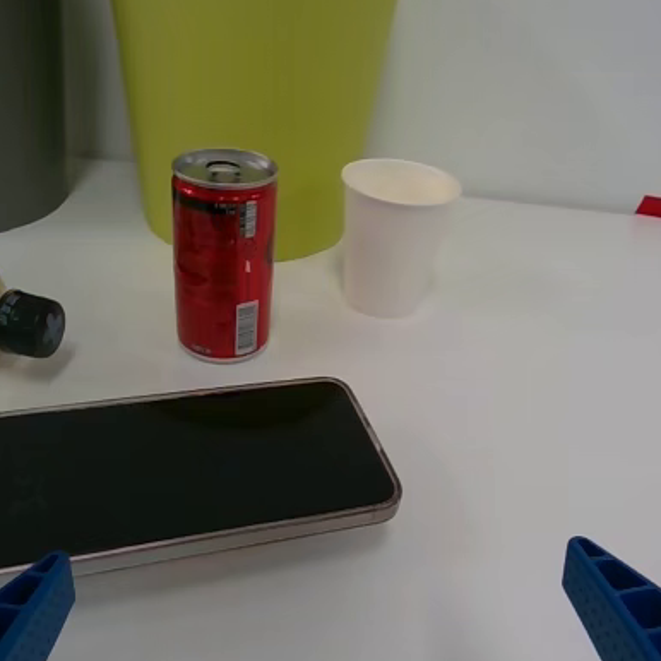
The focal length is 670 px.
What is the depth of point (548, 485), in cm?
32.3
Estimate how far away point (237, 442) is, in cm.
27.0
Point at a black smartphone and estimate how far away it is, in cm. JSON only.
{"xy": [165, 471], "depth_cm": 25.4}
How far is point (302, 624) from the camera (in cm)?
25.1
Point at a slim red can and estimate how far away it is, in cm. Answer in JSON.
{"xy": [225, 257], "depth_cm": 33.1}
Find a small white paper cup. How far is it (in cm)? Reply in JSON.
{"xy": [394, 233], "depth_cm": 38.6}
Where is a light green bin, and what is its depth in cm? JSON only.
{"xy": [249, 29], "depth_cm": 37.4}
